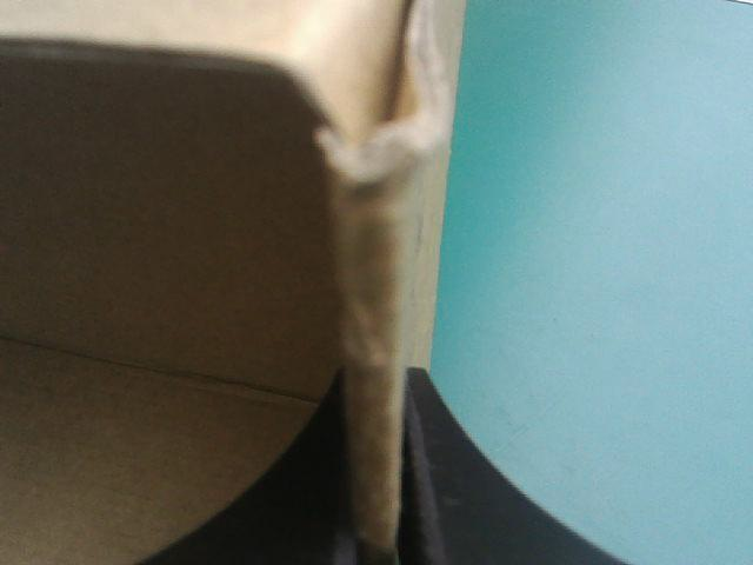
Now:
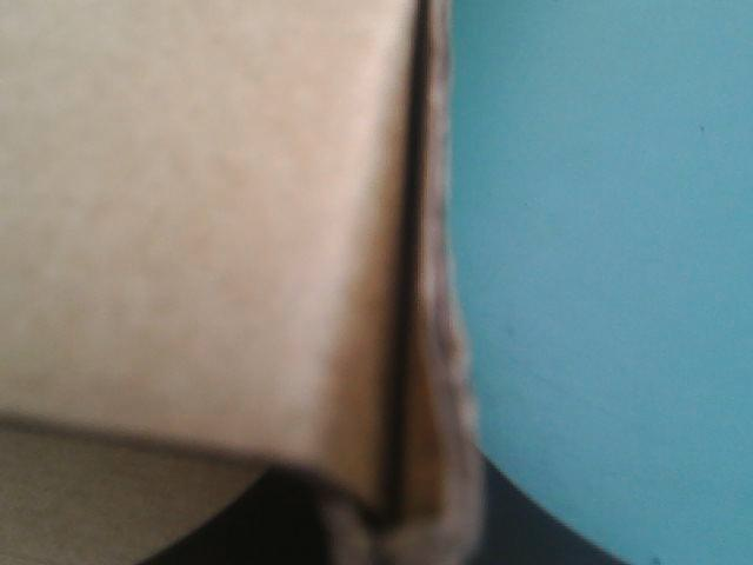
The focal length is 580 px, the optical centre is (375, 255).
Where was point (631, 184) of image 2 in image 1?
[699, 333]
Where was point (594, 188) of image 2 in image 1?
[661, 331]
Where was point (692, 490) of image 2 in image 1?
out of view
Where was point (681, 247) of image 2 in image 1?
[751, 406]
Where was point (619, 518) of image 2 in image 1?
out of view
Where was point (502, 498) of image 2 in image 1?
on the gripper
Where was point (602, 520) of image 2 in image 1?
out of view
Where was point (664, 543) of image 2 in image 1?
out of view
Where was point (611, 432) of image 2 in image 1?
out of view
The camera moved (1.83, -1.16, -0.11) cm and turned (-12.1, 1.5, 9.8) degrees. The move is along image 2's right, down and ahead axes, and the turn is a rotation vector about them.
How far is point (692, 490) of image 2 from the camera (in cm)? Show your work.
In image 1: out of view, so can't triangulate
Estimated depth ≈ 19.4 cm
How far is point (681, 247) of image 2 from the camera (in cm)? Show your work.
In image 1: (751, 406)
Lens distortion: small
With the camera's turn undone = (751, 406) rotated by (12.1, -1.5, -9.8) degrees = (732, 218)
Shift in x = 732 - 681 = 51 px
Pixels from centre = 732 - 375 = 357 px
Depth = (focal length * move right - pixels from centre * move ahead) / shift = (580 * 1.83 - 357 * (-0.11)) / 51 = (1061.4 - (-39.27)) / 51 = 1100.67 / 51 = 21.6 cm
